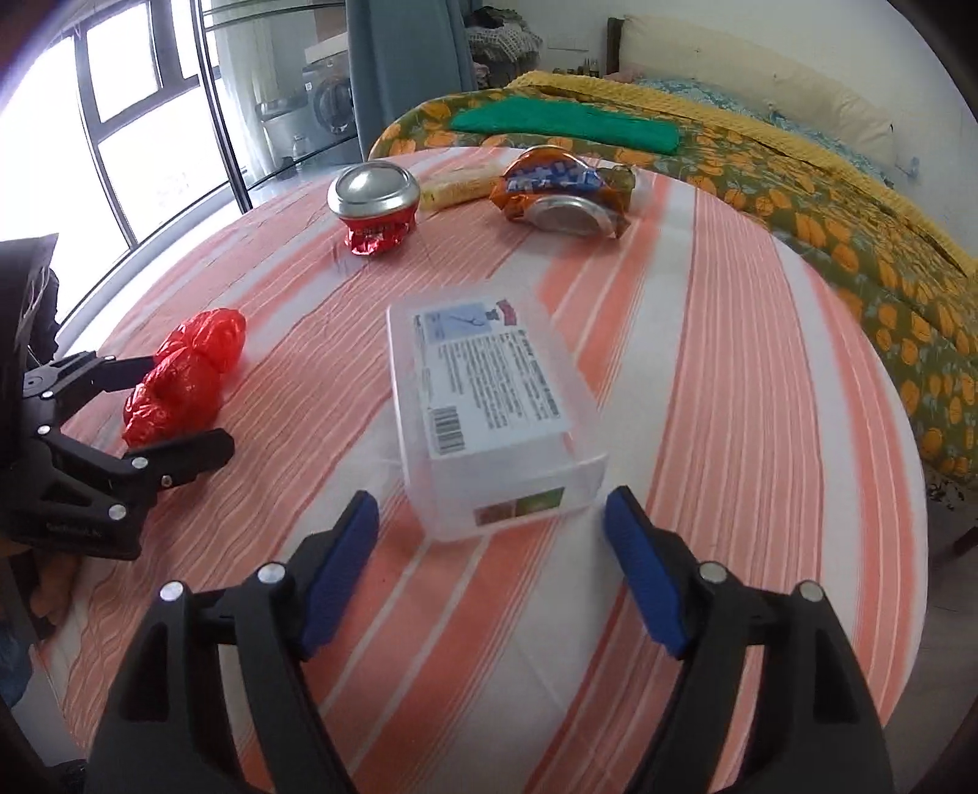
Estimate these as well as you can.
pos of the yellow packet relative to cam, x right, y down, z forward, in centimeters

(-2.7, -17.2, 25.7)

